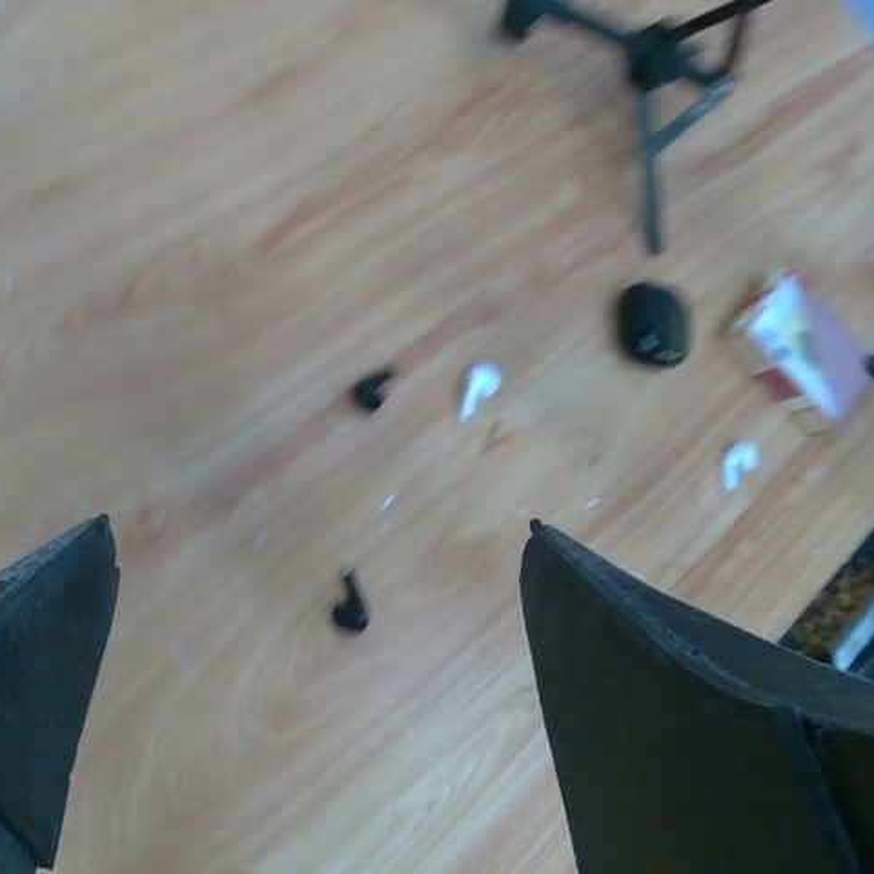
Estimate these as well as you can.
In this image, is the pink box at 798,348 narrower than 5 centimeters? Nope.
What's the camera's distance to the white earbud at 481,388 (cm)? Roughly 44.4 centimeters.
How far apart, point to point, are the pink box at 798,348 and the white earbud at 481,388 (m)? Roughly 0.225 meters.
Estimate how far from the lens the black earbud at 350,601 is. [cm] Roughly 39.6 centimeters.
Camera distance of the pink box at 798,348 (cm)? Roughly 50.1 centimeters.
